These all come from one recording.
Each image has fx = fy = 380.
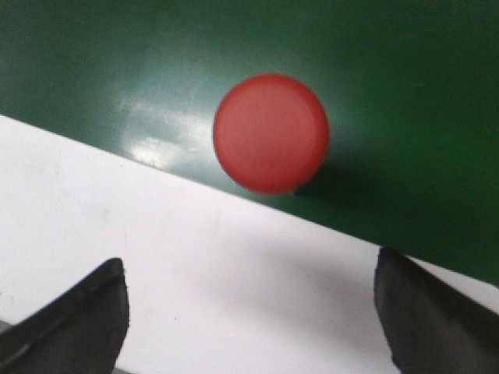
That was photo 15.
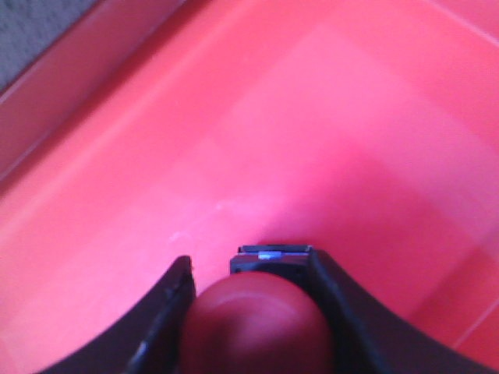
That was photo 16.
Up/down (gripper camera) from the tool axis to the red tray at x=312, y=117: up
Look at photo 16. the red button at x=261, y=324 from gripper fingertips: 3 cm
